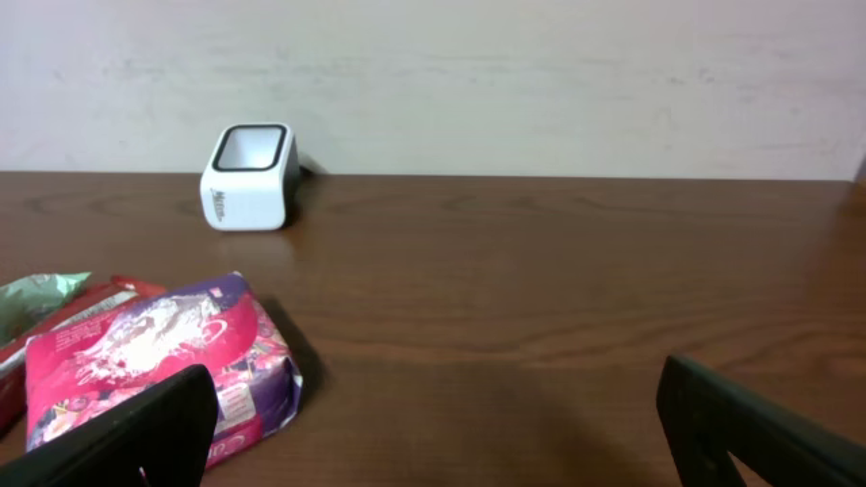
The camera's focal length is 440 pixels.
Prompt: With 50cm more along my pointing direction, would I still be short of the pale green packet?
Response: no

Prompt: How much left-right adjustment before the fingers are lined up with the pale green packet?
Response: left: 30.1cm

